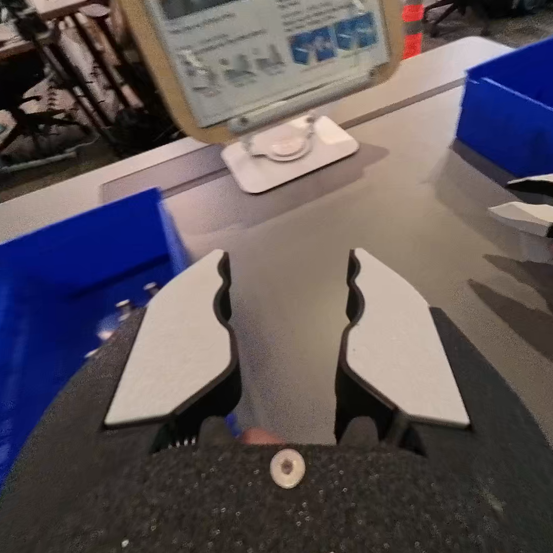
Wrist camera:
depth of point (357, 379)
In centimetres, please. Roughly 6.8 cm.
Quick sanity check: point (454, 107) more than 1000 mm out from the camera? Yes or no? No.
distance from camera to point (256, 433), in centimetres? Roughly 27.3 cm.
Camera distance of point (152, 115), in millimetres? Roughly 1965 mm.
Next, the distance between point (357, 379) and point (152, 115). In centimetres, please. Roughly 236.6 cm.
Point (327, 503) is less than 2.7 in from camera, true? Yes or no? Yes.
